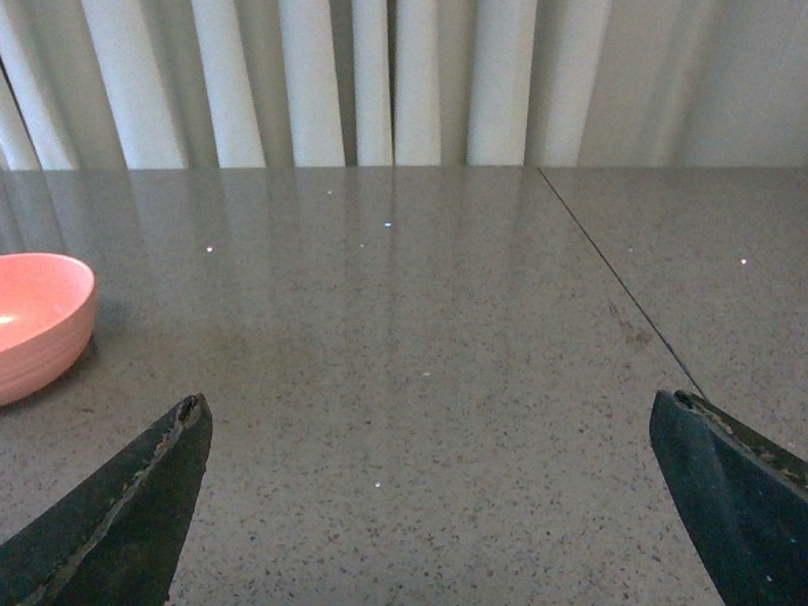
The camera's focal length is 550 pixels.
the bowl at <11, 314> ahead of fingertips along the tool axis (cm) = 24.9
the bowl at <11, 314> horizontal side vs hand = left
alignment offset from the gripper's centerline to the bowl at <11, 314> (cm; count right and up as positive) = (-26.7, -14.4)
